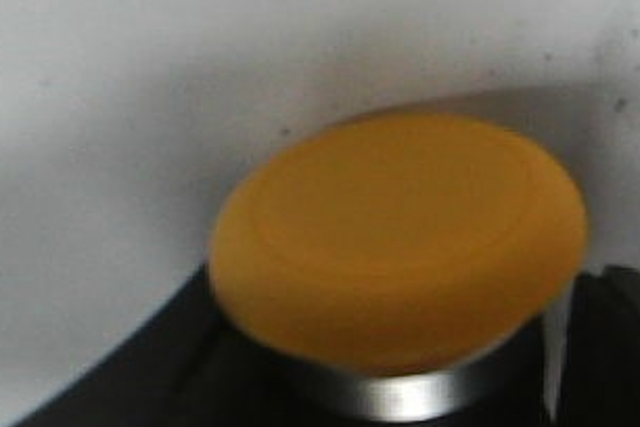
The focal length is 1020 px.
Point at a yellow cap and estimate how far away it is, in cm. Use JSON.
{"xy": [402, 239], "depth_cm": 10.2}
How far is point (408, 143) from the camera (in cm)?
11.4
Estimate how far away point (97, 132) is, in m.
0.114
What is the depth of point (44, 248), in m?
0.118
